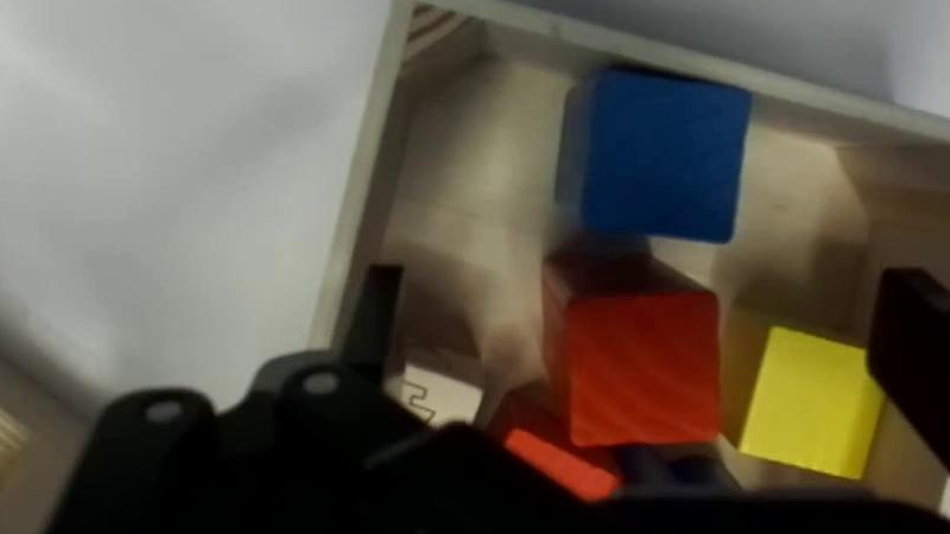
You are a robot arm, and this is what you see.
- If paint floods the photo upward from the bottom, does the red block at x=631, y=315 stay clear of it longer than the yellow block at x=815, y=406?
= yes
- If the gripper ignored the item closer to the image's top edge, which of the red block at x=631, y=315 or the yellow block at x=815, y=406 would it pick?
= the yellow block
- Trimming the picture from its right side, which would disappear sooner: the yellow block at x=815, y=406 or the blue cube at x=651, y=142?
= the yellow block
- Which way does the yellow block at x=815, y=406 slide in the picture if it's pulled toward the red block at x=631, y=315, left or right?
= left
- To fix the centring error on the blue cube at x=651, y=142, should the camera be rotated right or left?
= right
